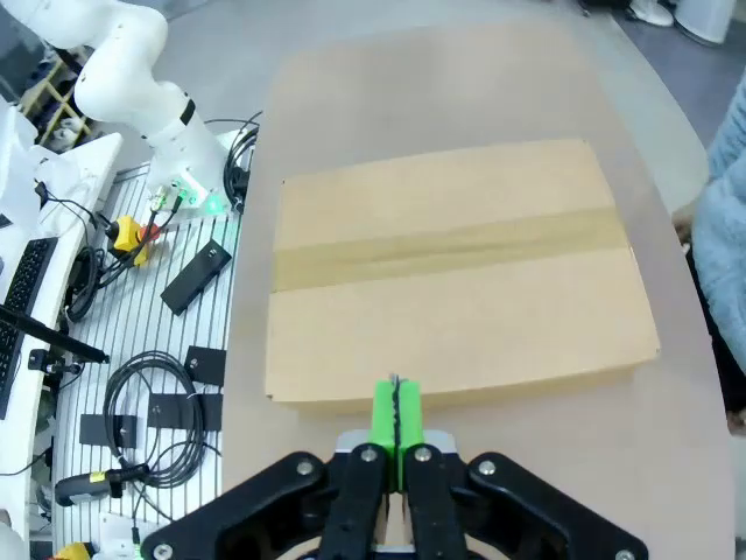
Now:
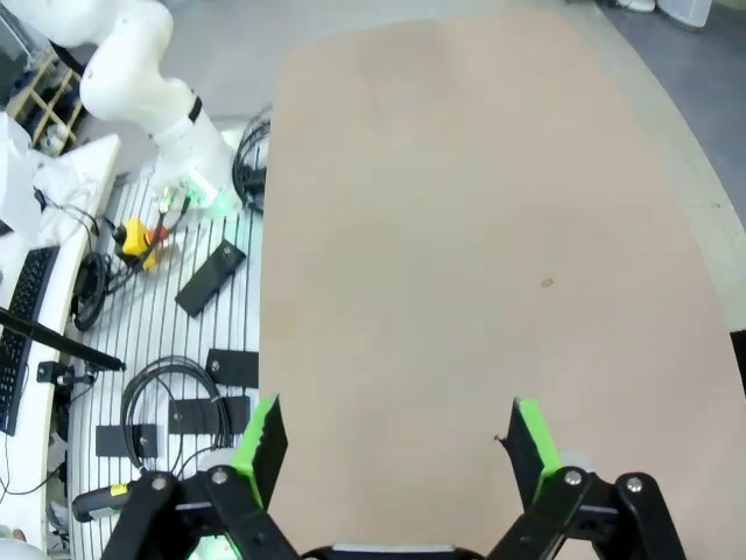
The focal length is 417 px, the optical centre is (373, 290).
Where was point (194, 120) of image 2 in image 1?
[186, 123]
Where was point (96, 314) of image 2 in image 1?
[87, 306]
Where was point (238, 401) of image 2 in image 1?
[213, 399]
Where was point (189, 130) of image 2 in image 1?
[181, 132]
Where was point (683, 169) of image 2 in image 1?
[691, 186]
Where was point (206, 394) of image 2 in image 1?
[184, 391]
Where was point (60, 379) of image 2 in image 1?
[49, 368]
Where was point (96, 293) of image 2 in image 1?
[87, 286]
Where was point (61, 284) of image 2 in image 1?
[56, 275]
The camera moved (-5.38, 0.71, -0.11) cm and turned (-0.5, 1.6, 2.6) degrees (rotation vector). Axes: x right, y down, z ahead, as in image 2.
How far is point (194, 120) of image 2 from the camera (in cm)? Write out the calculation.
Match in image 1: (186, 123)
Lens distortion: too large to triangulate
Depth by eye: about 64.9 cm
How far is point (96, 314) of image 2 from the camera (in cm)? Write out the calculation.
Match in image 1: (87, 306)
Lens distortion: too large to triangulate
Depth by eye: about 70.2 cm
